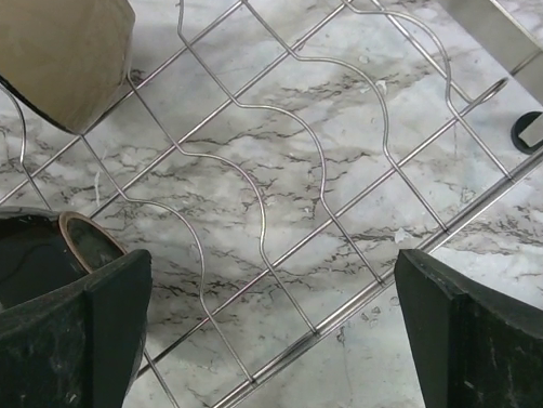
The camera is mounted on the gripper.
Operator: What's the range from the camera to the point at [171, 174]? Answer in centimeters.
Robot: I'd say 27.2 cm.
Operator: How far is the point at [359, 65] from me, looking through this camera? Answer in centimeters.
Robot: Depth: 25.7 cm.
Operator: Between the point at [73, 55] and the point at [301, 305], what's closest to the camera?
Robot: It's the point at [73, 55].
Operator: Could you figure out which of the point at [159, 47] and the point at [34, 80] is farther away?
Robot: The point at [159, 47] is the more distant one.
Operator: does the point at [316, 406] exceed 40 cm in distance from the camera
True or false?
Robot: False.
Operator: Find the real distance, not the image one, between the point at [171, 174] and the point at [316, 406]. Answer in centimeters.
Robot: The distance is about 16.3 cm.
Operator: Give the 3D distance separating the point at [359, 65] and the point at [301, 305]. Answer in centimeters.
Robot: Close to 14.8 cm.
